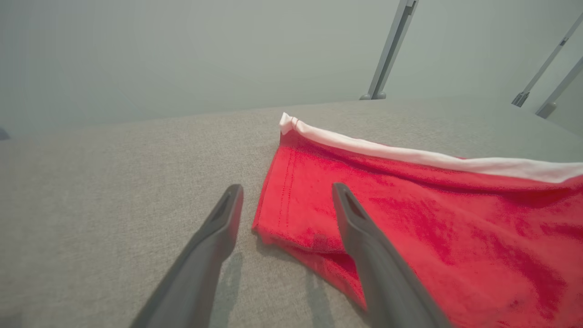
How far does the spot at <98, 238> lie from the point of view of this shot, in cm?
Depth: 14.2 cm.
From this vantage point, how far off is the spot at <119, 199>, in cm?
Roughly 16.7 cm.
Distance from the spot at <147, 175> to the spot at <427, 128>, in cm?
The distance is about 34.1 cm.
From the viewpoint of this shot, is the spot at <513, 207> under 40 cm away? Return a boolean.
true
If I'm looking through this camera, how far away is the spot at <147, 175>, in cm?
Maybe 18.8 cm.
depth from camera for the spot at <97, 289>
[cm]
Roughly 12.0 cm.
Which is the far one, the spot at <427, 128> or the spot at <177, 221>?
The more distant is the spot at <427, 128>.
